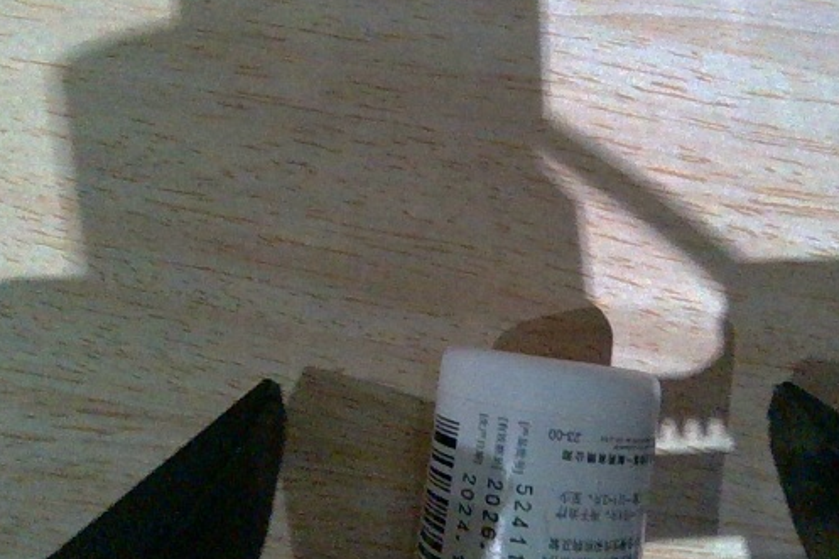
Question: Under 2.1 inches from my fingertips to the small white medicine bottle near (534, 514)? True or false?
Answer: True

